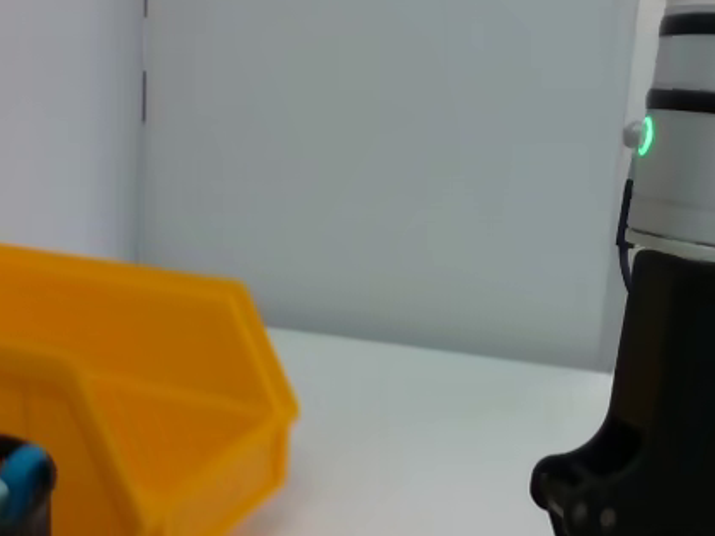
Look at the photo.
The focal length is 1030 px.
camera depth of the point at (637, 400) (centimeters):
34
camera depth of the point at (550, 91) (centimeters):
80
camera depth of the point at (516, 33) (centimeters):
80
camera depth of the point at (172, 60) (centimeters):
87
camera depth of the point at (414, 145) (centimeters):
84
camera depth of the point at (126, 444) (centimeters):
55
